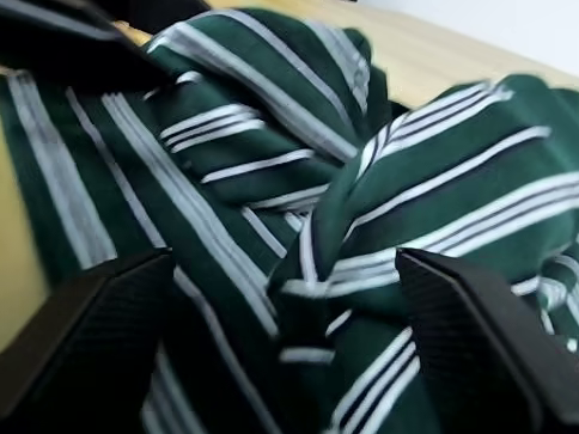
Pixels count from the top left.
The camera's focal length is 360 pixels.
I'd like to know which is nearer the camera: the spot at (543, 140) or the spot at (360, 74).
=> The spot at (543, 140) is closer to the camera.
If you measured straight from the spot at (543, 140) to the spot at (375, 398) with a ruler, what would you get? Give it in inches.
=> Close to 4.2 inches.
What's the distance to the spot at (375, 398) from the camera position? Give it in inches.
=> It's about 3.8 inches away.
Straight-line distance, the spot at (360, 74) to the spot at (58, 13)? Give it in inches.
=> Around 4.6 inches.
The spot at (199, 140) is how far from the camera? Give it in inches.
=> The camera is 5.9 inches from the spot at (199, 140).
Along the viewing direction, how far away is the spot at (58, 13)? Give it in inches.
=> I'd say 4.9 inches.
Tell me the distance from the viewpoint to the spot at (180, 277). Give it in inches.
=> Close to 4.6 inches.
